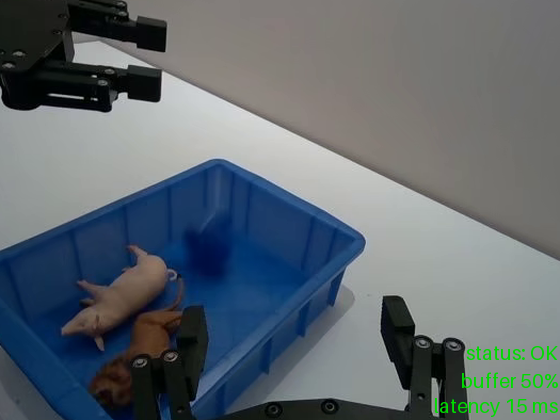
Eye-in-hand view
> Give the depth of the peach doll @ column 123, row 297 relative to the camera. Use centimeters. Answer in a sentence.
I'd estimate 32.8 cm.
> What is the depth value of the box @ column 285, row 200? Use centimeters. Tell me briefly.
Approximately 39.0 cm.
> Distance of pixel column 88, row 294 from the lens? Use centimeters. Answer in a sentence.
Pixel column 88, row 294 sits about 35.2 cm away.
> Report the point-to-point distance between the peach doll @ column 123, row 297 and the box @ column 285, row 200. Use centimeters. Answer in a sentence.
It comes to 16.1 cm.
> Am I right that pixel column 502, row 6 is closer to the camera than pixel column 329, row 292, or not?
no
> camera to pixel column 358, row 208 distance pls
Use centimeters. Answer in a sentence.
The camera is 52.3 cm from pixel column 358, row 208.
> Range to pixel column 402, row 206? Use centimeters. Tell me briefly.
54.2 cm.
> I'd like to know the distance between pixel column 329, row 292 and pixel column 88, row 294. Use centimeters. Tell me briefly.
Around 20.4 cm.
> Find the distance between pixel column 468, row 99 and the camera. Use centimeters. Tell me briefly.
Approximately 49.3 cm.
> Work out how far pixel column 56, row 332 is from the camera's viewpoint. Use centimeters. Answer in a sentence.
Pixel column 56, row 332 sits about 32.2 cm away.
